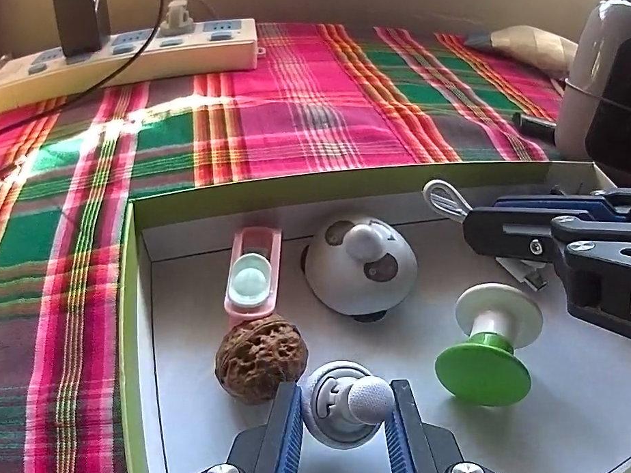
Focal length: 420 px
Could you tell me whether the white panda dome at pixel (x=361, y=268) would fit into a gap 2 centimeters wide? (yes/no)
no

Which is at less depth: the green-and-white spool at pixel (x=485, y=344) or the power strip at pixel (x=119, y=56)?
the green-and-white spool

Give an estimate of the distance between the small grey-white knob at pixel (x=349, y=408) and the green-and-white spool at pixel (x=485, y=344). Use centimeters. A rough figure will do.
5 centimeters

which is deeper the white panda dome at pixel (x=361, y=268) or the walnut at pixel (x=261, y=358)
the white panda dome

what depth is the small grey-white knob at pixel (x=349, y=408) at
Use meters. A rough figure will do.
0.10 meters

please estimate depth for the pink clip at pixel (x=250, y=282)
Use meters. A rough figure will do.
0.14 meters

